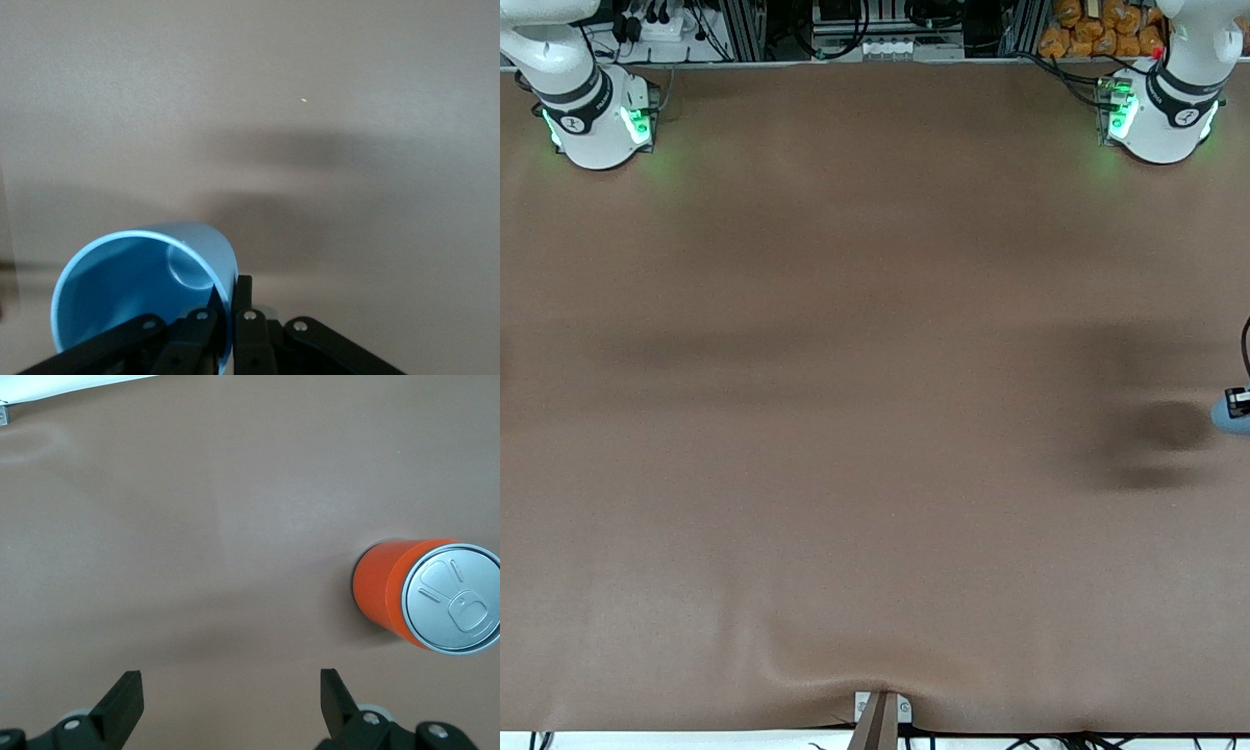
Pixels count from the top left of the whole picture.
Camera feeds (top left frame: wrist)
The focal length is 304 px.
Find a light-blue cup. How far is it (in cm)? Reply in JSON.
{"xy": [134, 273], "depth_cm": 18.6}
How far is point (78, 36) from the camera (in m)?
0.24
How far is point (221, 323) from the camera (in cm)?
12.7
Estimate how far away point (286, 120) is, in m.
0.26
